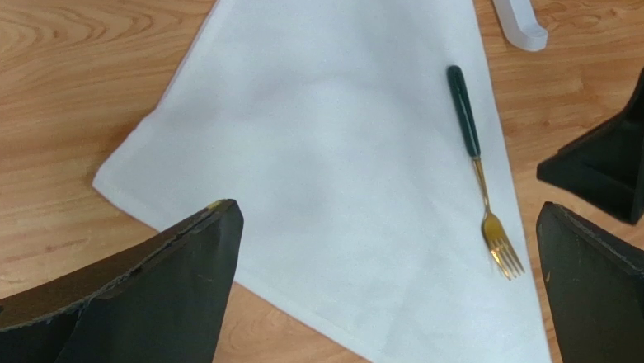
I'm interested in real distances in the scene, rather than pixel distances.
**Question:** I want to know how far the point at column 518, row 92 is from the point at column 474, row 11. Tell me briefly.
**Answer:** Approximately 0.089 m.

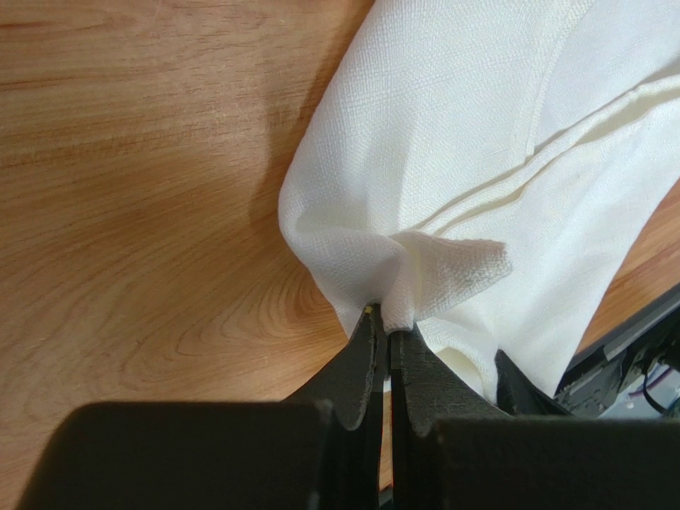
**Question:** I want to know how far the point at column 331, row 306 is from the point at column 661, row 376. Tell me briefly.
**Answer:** Approximately 0.541 m.

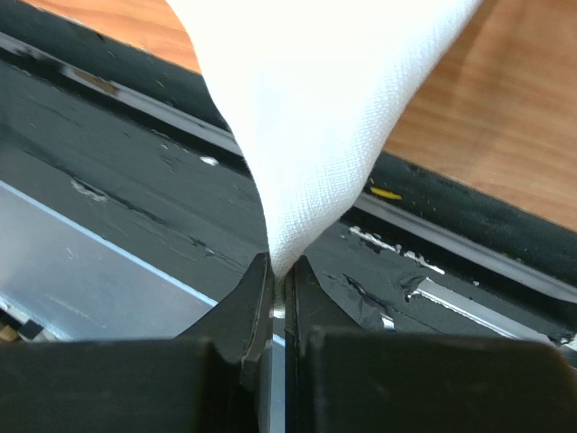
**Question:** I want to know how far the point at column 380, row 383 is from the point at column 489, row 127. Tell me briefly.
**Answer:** Approximately 0.109 m.

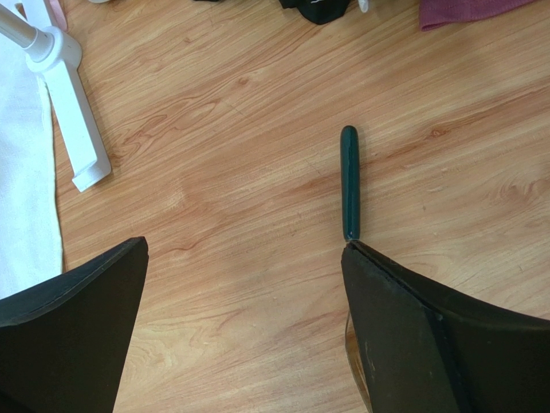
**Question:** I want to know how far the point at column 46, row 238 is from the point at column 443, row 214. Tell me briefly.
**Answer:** Approximately 0.362 m.

